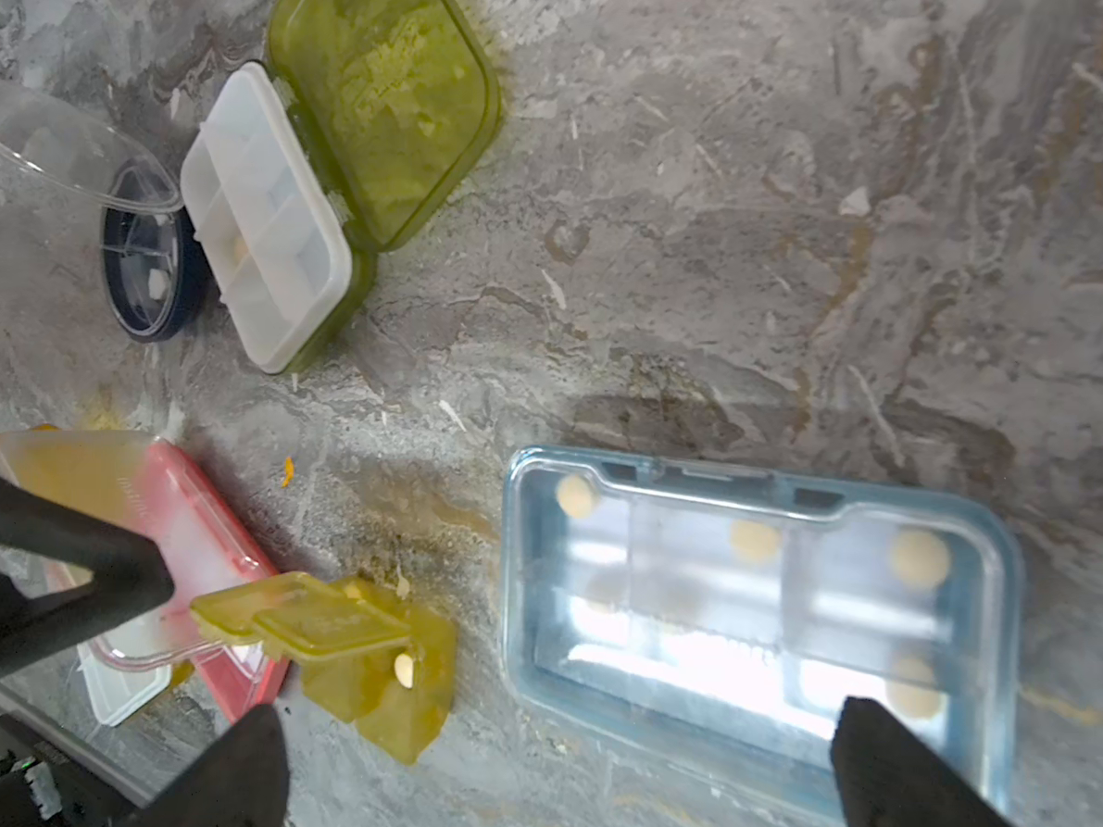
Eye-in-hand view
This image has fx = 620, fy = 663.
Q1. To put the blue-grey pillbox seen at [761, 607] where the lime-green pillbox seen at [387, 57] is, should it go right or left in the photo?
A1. left

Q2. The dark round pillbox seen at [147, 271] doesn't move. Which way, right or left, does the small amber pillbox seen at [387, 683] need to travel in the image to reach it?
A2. left

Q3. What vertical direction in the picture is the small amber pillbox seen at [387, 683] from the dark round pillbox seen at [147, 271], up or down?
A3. down

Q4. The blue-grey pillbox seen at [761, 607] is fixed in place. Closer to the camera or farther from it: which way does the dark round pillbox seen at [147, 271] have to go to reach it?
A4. closer

